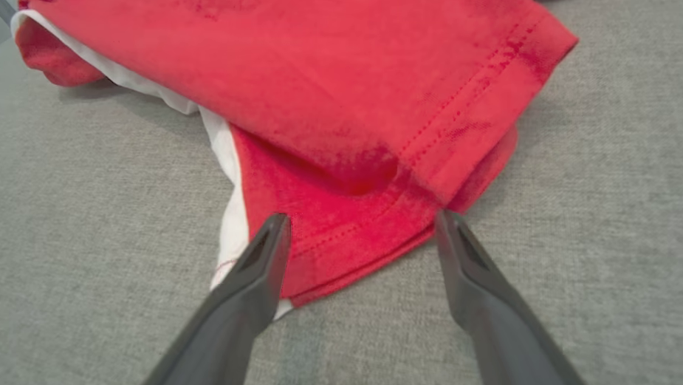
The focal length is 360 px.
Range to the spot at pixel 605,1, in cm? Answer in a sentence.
The spot at pixel 605,1 is at a depth of 15.8 cm.

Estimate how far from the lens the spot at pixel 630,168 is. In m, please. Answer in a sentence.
The distance from the camera to the spot at pixel 630,168 is 0.107 m.

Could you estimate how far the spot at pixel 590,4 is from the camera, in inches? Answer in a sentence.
Measured from the camera, the spot at pixel 590,4 is 6.3 in away.

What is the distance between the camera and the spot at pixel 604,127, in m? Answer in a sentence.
Seen from the camera, the spot at pixel 604,127 lies at a depth of 0.118 m.

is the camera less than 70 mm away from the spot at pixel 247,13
No.

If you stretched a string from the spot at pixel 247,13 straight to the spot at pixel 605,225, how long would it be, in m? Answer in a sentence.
The 3D distance between the spot at pixel 247,13 and the spot at pixel 605,225 comes to 0.152 m.

